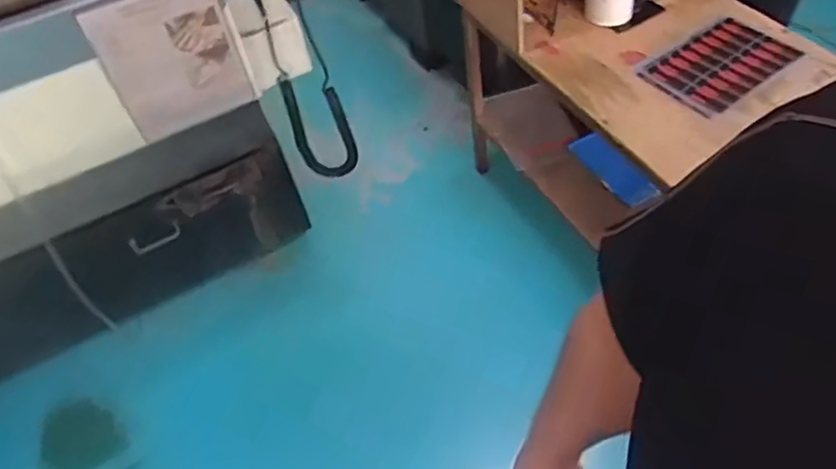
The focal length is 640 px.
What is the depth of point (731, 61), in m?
1.26
